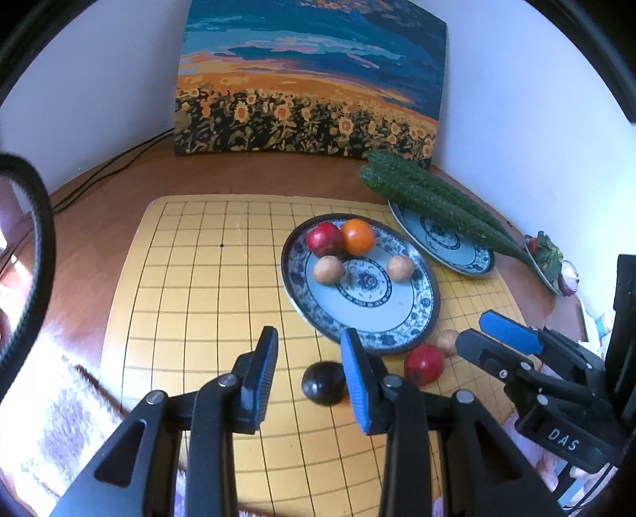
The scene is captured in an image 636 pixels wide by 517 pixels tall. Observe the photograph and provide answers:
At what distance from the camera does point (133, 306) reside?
14.1 centimetres

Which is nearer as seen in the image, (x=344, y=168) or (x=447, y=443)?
(x=447, y=443)

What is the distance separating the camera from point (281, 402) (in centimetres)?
12.8

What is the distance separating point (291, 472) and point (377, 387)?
0.282 feet

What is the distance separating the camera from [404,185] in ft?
0.77

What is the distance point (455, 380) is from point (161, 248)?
26.6 centimetres

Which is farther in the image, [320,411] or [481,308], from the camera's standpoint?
[481,308]

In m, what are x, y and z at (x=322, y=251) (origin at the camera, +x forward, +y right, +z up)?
(0.187, 0.010, 0.014)

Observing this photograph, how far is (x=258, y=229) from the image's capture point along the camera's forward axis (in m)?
0.21

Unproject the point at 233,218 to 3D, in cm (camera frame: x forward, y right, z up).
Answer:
(21.5, -7.1, 4.8)

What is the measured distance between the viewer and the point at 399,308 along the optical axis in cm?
18.5

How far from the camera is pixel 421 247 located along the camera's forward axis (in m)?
0.22

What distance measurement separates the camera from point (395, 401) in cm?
6.5

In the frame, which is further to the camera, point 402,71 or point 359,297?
point 402,71

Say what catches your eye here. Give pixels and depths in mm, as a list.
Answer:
- tan fruit (448, 341): 158 mm
- dark plum (323, 383): 122 mm
- red fruit (324, 239): 184 mm
- blue-patterned plate (402, 306): 187 mm
- sunflower painting (310, 80): 272 mm

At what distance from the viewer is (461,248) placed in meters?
0.26

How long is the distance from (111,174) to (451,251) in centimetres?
45.6

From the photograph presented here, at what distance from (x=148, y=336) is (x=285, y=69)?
35.5 centimetres
